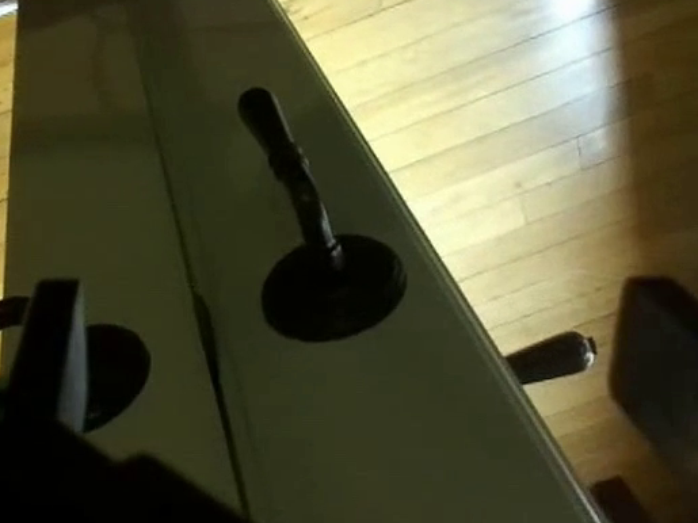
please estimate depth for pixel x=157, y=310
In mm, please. ~498 millimetres
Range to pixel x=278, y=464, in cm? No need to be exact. ~40 centimetres
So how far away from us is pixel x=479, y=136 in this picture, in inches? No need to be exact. ~60 inches
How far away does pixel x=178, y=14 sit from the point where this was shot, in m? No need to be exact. ~0.77 metres
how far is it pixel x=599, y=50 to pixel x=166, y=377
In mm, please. ~1192 millimetres
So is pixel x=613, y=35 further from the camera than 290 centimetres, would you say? no
